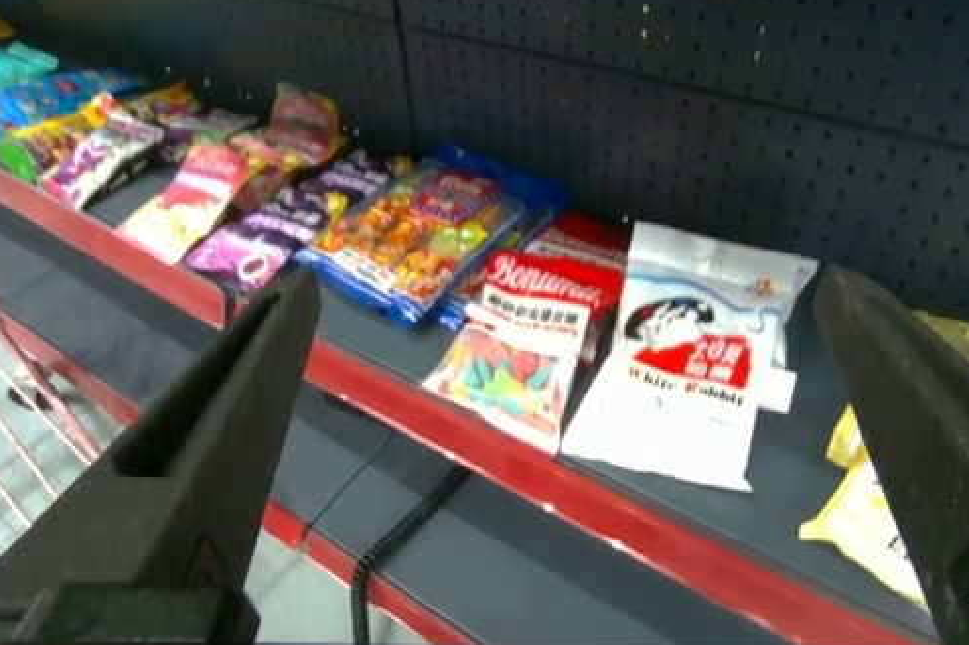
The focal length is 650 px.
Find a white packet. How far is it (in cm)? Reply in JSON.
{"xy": [681, 389], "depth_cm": 49.2}
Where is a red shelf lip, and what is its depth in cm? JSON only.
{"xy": [764, 596], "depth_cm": 43.8}
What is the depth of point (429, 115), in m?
0.756
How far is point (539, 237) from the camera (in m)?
0.663
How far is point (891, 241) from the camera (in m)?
0.560
